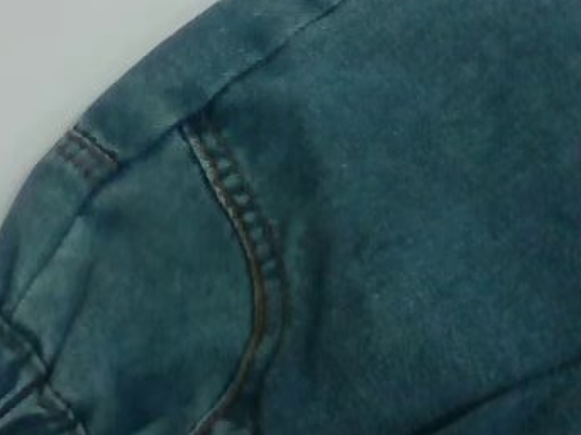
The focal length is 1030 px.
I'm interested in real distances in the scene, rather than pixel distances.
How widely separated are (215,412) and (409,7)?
0.133m

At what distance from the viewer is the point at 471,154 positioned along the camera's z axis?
301mm

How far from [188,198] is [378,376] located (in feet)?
0.239

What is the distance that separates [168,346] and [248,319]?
0.023 metres

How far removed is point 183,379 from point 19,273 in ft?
0.183

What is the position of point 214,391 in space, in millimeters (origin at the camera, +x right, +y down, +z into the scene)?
(-21, 47, 277)

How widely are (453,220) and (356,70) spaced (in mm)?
53

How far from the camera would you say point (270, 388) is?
277 millimetres

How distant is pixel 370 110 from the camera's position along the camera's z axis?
11.97 inches

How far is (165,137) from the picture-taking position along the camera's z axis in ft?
0.981

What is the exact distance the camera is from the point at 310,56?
0.309 meters

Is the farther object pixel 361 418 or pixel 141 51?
pixel 141 51

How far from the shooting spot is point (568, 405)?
0.886ft

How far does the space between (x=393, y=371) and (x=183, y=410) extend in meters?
0.057

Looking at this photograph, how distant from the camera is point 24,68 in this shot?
12.40 inches

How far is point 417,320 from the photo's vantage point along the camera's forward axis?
0.282 metres

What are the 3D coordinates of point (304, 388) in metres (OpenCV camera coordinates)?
(0.004, 0.046, 0.277)

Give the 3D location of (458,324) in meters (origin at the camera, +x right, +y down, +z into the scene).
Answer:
(0.045, 0.029, 0.283)

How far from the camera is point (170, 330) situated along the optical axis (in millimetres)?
282
